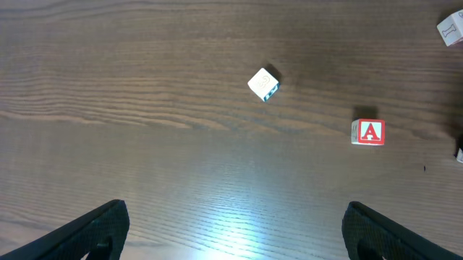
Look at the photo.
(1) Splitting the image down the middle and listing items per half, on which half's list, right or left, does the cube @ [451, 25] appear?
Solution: Right.
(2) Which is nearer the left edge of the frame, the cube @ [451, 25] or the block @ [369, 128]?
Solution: The block.
